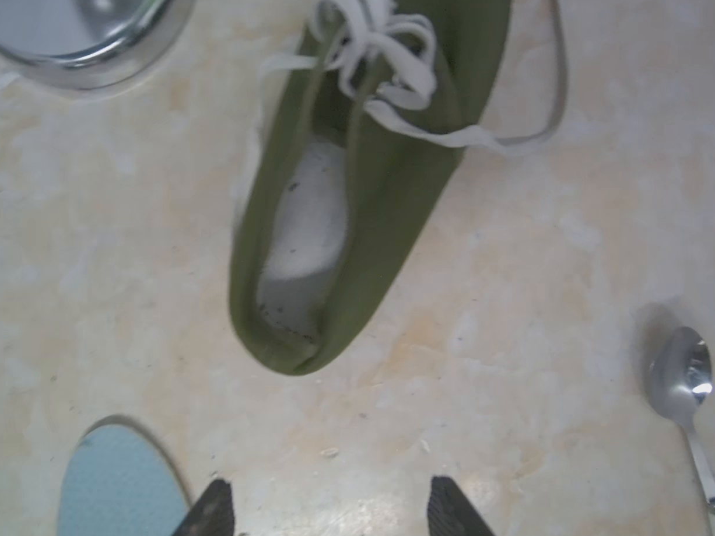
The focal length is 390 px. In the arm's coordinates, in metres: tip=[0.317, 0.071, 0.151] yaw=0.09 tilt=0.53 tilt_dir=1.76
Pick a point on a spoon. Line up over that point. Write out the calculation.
Spoon: at (679, 371)
Spot straight below the gripper: (349, 364)
Gap right in the image ~ 0.179 m
Gap up in the image ~ 0.001 m
Image right, in the arm's axes = (cos(yaw), sin(yaw)) = (cos(0.09), sin(0.09)) = (0.996, 0.090)
Image up, in the arm's axes = (-sin(yaw), cos(yaw)) = (-0.090, 0.996)
Move = gap right * image right + gap up * image up = 0.179 * (0.996, 0.090) + 0.001 * (-0.090, 0.996) = (0.178, 0.017) m
Target = tip + move = (0.317, 0.071) + (0.178, 0.017) = (0.495, 0.088) m
Length of the move = sqrt(0.178**2 + 0.017**2) = 0.179 m
Lined up already (within 0.02 m)? 0.179 >= 0.02, so no
